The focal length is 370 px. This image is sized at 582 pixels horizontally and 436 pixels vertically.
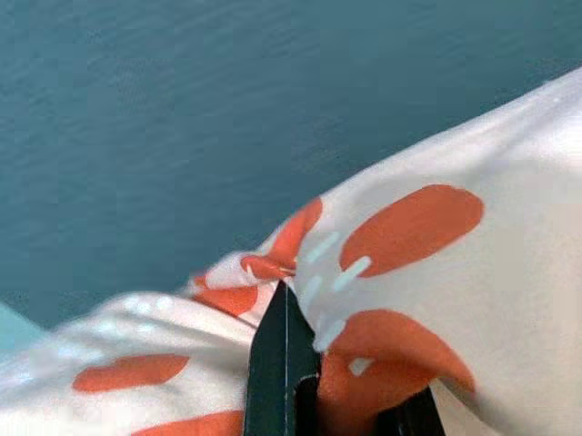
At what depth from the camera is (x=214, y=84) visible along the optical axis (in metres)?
0.17

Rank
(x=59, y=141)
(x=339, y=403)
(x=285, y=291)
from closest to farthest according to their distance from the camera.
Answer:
1. (x=339, y=403)
2. (x=285, y=291)
3. (x=59, y=141)

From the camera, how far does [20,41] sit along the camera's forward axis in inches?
5.59

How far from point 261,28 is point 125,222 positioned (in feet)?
0.39

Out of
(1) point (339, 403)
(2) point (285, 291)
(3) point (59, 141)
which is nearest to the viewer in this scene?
(1) point (339, 403)

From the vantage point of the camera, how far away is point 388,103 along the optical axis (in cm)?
19.1

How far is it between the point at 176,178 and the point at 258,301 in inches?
4.08

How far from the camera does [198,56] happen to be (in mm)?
161

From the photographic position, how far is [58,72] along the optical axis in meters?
0.15

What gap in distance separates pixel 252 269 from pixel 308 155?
0.338ft

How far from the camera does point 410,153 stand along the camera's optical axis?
0.09m

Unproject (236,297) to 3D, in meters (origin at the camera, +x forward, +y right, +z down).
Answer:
(0.112, -0.017, 0.025)

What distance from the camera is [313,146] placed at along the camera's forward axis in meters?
0.20

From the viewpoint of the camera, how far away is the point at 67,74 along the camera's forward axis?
0.15 meters

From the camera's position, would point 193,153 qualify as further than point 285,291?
Yes

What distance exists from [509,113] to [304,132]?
0.11 meters

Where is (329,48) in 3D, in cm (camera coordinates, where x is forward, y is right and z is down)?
(17.0, 1.8, -7.6)

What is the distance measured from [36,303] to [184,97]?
0.15m

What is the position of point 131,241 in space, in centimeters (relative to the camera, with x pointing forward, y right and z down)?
(20.5, -8.9, 1.5)

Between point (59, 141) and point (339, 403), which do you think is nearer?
point (339, 403)

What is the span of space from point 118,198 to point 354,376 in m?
0.17

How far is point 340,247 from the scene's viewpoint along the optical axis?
7.5 centimetres
